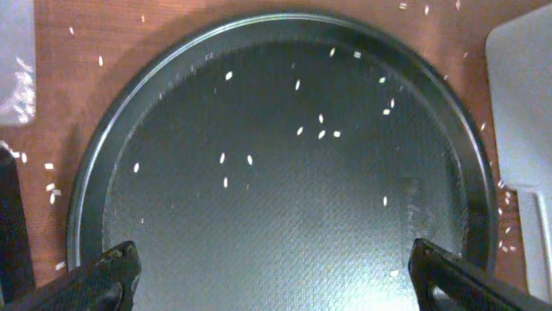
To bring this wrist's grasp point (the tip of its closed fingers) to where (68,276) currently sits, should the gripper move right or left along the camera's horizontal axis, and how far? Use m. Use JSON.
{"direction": "left", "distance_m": 0.051}

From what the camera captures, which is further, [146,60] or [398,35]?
[398,35]

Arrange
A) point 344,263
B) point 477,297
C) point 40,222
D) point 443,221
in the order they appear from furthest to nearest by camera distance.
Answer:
1. point 443,221
2. point 344,263
3. point 40,222
4. point 477,297

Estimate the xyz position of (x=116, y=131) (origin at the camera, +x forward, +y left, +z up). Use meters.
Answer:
(0.215, 0.123, 0.019)

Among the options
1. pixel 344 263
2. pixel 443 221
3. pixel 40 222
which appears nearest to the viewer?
pixel 40 222

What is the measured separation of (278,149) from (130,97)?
0.406 ft

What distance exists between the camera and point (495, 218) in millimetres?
270

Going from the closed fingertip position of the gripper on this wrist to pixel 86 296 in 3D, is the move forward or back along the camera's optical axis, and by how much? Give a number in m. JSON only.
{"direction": "back", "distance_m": 0.025}

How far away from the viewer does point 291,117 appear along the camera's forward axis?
0.25 meters

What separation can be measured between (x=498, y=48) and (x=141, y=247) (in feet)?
1.29

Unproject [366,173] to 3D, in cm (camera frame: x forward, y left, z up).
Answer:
(26.0, -8.4, -1.6)

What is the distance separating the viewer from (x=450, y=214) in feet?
0.91

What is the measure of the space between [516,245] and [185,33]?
0.39 m

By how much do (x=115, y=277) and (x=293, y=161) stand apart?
7.03 inches

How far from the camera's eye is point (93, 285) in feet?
0.24

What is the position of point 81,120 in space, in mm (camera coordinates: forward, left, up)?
(216, 152, 28)

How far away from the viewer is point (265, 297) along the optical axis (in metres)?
0.23

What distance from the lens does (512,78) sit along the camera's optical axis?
0.28 metres

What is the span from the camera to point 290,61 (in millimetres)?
250

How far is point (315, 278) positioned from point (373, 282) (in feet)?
0.19

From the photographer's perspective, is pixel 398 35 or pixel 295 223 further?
pixel 398 35

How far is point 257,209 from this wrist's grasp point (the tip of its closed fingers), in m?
0.14

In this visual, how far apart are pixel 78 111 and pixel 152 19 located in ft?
0.31

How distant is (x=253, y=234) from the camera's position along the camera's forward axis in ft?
0.77

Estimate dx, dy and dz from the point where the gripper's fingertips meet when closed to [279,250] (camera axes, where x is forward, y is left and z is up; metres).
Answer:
(0.144, -0.003, -0.047)

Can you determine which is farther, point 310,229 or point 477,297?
point 310,229

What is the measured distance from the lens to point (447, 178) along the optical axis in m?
0.28
